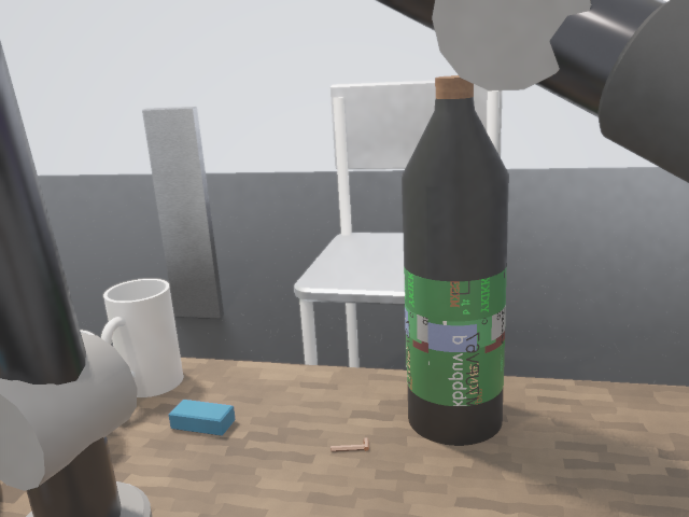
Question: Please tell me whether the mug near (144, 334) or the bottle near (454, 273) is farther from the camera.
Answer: The mug.

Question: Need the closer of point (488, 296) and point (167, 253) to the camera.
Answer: Point (488, 296).

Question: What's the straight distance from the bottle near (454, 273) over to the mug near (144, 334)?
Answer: 33.1 cm.

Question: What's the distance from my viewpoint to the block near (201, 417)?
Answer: 59.3 cm.

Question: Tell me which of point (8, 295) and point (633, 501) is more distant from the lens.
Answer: Point (633, 501).

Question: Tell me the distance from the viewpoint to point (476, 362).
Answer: 53.3 cm.

